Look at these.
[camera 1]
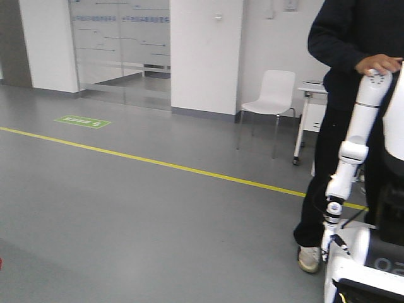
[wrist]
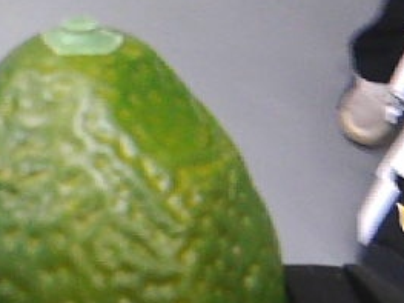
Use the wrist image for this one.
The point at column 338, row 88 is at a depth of 68.4 inches.
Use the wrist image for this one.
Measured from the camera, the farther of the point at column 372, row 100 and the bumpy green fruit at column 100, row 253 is the point at column 372, row 100.
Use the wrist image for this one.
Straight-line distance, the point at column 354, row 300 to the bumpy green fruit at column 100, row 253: 1.6 inches.
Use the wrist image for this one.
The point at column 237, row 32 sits 71.8 inches from the camera.
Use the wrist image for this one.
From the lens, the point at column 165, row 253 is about 3.8 inches away.
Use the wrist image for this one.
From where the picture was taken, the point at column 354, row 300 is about 4.4 inches away.
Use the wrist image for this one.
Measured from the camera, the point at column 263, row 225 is 4.4 inches away.
